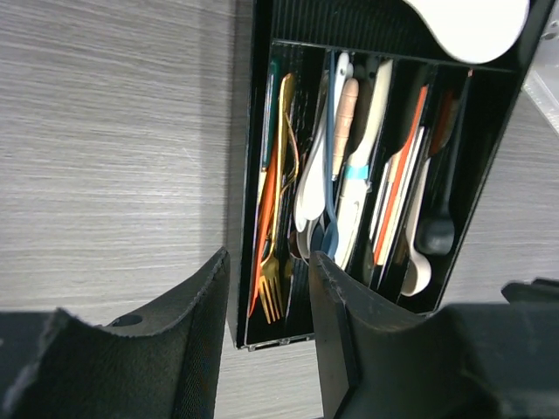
If we only count the gripper's forward direction, how far is the black spoon at 435,235 from the fingertips?
A) 50 millimeters
B) 110 millimeters
C) 23 millimeters
B) 110 millimeters
How far must the arm move sideways so the gripper is aligned with the black spoon at 435,235?
A) left: 154 millimeters
B) right: 154 millimeters
B) right: 154 millimeters
